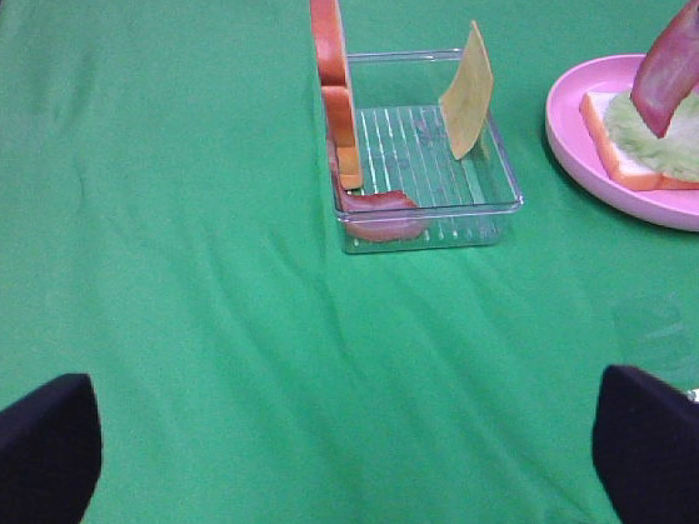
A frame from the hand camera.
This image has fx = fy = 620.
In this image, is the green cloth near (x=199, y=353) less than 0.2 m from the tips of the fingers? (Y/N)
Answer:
N
